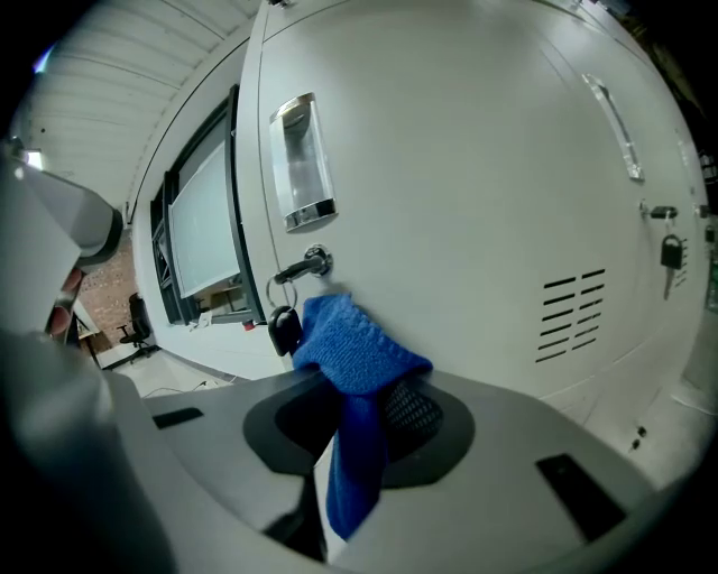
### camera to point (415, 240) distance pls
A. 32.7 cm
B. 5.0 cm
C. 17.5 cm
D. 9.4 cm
D. 9.4 cm

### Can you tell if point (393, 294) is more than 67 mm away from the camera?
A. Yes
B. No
A. Yes

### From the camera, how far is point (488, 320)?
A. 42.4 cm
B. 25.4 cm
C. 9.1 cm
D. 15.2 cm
C. 9.1 cm

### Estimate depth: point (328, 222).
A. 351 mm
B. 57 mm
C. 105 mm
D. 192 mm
C. 105 mm

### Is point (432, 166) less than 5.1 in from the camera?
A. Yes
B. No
A. Yes

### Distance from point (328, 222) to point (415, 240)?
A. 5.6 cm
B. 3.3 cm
A. 5.6 cm

